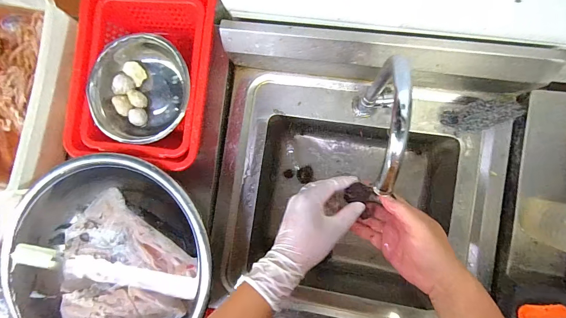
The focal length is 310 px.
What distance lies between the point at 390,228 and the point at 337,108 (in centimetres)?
23.8

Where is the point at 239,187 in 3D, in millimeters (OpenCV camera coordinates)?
(-82, 55, 599)

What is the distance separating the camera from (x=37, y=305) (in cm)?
53.0

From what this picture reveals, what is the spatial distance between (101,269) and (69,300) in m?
0.06

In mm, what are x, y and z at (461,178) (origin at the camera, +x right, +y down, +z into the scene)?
(315, 35, 554)

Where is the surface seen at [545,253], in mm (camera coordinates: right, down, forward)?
(419, 151, 501)

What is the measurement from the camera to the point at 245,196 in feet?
1.96

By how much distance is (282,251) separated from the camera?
1.317 ft

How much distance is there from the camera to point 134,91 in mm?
556

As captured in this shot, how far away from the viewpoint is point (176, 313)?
515 mm

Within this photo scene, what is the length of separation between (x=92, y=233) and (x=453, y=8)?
0.75 m

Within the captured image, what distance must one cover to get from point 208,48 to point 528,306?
633 millimetres

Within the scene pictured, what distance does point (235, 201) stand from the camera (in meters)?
0.60

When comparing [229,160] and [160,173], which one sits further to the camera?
[229,160]

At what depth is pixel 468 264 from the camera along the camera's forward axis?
541 millimetres

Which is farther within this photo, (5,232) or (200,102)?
(5,232)

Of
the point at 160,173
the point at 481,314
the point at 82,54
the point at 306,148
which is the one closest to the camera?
the point at 481,314

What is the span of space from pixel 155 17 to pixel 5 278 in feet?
1.65

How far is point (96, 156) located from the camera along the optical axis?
504mm

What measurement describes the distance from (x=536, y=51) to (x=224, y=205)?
55.1 centimetres

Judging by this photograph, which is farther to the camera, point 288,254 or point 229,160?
point 229,160

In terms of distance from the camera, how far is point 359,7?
1.865ft

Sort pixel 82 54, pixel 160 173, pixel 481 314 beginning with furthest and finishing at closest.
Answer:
pixel 82 54
pixel 160 173
pixel 481 314
